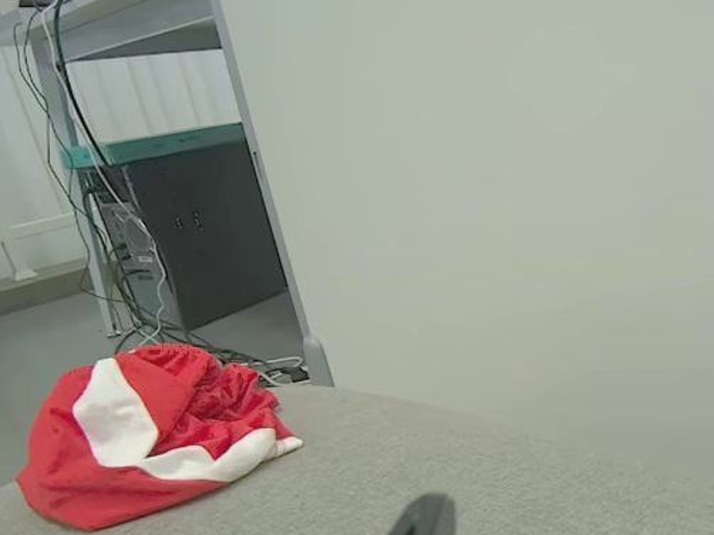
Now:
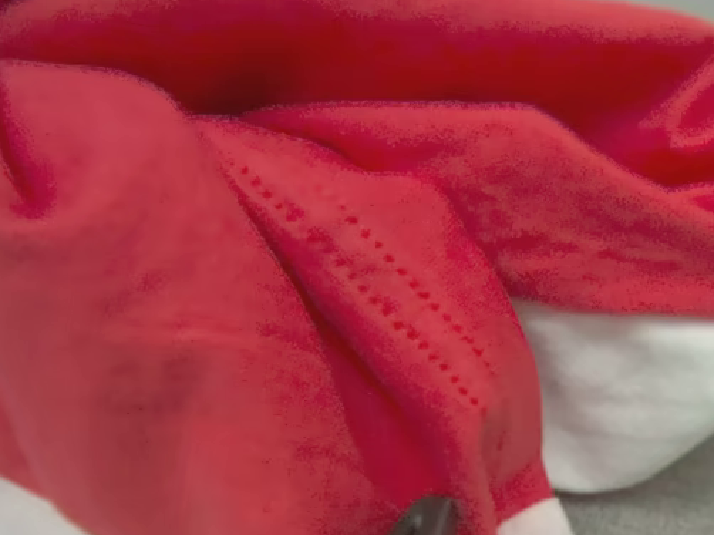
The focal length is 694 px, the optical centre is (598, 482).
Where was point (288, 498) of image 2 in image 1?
out of view
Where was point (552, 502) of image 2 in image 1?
out of view
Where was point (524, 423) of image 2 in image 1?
out of view
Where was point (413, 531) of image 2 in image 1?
on the gripper
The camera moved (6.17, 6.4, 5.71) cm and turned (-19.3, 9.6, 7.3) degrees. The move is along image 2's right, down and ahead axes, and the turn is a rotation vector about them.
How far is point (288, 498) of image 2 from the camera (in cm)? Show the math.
Same point in image 1: out of view, so can't triangulate
Estimated depth ≈ 8.8 cm
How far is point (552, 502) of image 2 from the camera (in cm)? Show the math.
Same point in image 1: out of view, so can't triangulate
Estimated depth ≈ 11.4 cm
